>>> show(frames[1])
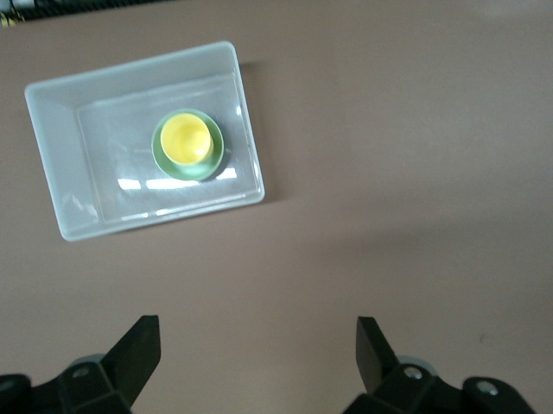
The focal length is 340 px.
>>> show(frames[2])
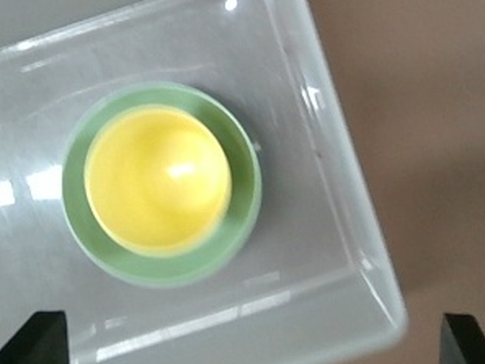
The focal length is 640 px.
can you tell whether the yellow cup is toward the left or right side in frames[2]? left
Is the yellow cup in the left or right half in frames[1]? left
